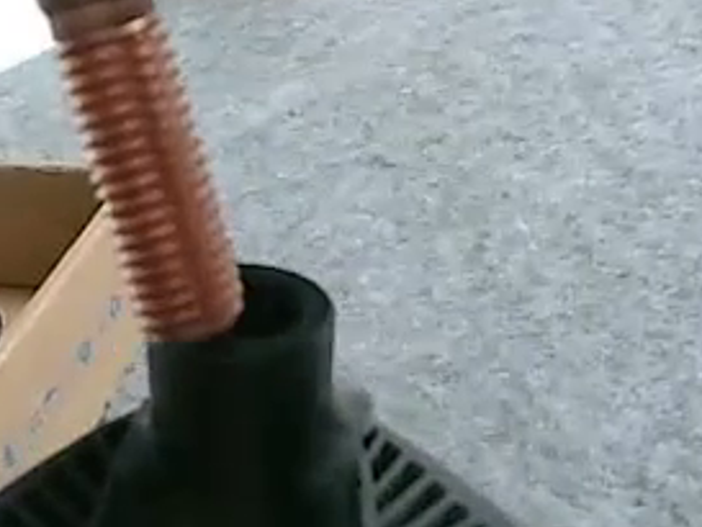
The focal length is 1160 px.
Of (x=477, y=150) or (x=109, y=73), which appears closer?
(x=109, y=73)

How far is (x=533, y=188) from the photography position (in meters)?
0.424

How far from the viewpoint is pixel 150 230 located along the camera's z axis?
0.345ft

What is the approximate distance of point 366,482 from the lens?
112mm

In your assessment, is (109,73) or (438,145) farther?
(438,145)

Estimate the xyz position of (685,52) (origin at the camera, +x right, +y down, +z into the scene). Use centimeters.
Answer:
(13.9, -8.9, 50.5)

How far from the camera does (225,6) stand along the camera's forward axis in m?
0.608

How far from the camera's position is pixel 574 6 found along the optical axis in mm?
559

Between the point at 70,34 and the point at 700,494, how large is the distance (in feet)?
0.777

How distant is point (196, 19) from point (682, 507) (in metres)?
0.392

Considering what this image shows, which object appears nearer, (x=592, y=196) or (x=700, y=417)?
(x=700, y=417)

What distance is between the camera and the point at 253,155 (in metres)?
0.465

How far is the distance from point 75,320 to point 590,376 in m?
0.145

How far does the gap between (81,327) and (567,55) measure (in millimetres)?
280

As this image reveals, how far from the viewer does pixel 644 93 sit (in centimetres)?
47.7

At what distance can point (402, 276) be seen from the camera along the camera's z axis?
1.261 feet

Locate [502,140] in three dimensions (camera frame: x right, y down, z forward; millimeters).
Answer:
(58, -48, 456)

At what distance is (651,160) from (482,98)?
0.083m

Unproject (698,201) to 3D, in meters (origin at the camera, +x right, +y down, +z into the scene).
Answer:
(0.116, -0.021, 0.406)

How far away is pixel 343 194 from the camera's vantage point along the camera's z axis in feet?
1.419

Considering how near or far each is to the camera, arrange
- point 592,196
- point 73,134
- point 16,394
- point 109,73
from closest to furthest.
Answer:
1. point 109,73
2. point 16,394
3. point 592,196
4. point 73,134

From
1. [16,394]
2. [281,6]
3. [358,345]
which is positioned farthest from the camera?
[281,6]

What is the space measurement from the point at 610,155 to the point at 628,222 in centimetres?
4.7
